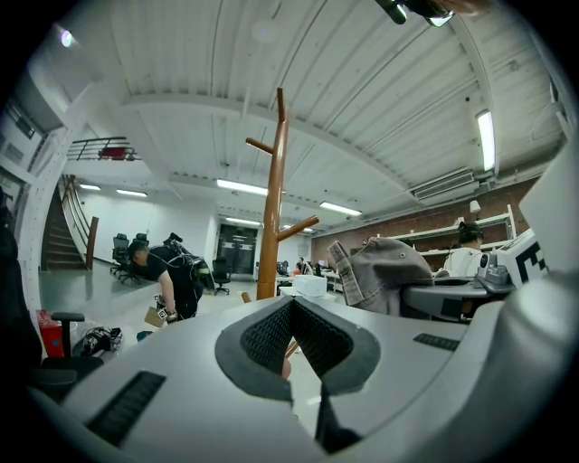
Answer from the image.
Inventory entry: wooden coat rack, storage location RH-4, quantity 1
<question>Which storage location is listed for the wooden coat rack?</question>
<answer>RH-4</answer>
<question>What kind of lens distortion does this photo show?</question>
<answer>Wide fisheye distortion with dark corners</answer>
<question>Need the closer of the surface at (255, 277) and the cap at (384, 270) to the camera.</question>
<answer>The cap at (384, 270)</answer>
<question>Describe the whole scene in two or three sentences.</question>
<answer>This is a wide view of a bright indoor workspace with a white ribbed ceiling and long light fixtures. A brown wooden post with short branches rises in the middle, with a grey cap to its right and the gripper's dark padded jaws in front. A person in black bends over on the left near some office chairs and a staircase, and another person with dark hair is on the right.</answer>
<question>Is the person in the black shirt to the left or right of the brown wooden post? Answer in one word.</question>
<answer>Left</answer>
